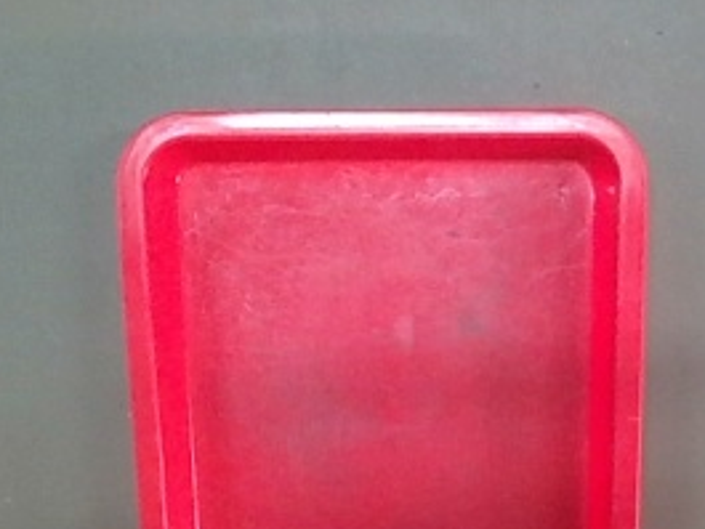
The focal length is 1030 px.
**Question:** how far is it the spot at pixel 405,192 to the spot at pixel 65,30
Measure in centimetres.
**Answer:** About 19.1 centimetres.

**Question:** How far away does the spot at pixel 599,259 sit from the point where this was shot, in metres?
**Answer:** About 0.534 metres.

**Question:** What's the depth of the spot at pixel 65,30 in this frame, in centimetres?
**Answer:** About 56.1 centimetres.

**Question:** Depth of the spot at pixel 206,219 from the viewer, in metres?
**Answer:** About 0.560 metres.

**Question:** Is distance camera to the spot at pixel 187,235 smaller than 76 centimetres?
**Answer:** Yes.

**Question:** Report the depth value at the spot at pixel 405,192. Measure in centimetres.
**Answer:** About 54.8 centimetres.

